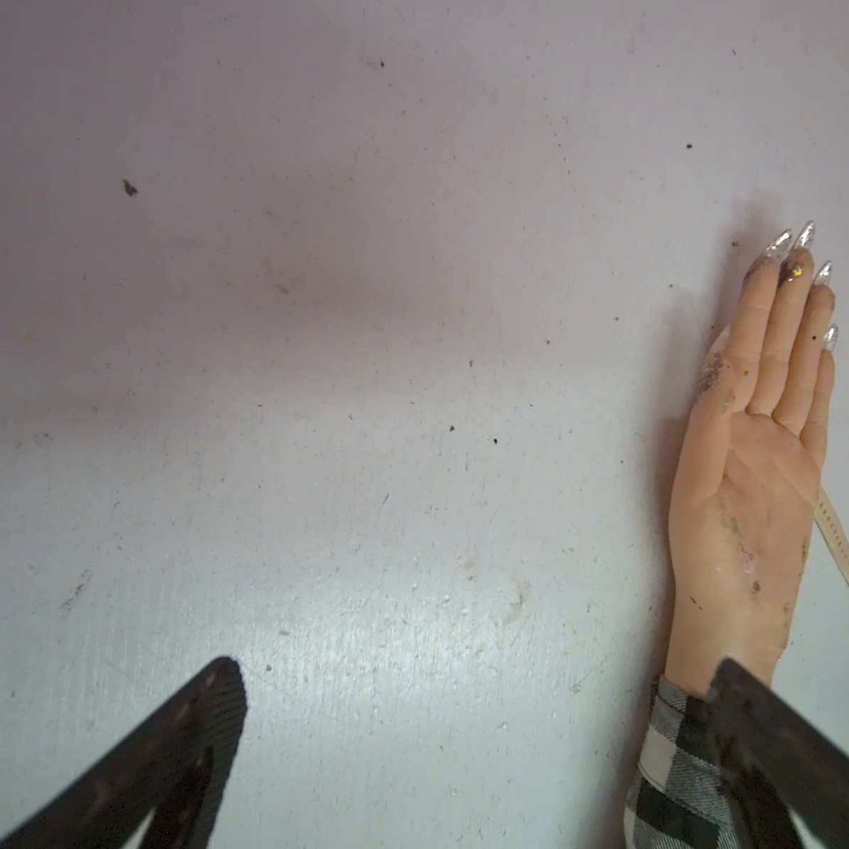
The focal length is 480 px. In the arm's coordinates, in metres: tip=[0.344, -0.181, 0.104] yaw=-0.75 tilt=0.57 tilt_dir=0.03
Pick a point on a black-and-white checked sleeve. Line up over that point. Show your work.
Black-and-white checked sleeve: at (675, 800)
Going straight down, the gripper lands at: (367, 547)
Gap right in the picture ≈ 0.123 m
Gap up in the picture ≈ -0.113 m
Picture right, in the arm's axes = (cos(yaw), sin(yaw)) = (cos(-0.75), sin(-0.75)) = (0.732, -0.682)
Picture up, in the arm's axes = (-sin(yaw), cos(yaw)) = (0.682, 0.732)
Move = gap right × picture right + gap up × picture up = 0.123 × (0.732, -0.682) + (-0.113) × (0.682, 0.732) = (0.013, -0.167) m
Target = tip + move = (0.344, -0.181) + (0.013, -0.167) = (0.357, -0.348) m
Length of the move = √(0.013² + (-0.167)²) = 0.168 m
Lined up to begin with (within 0.02 m)? 0.168 ≥ 0.02, so no
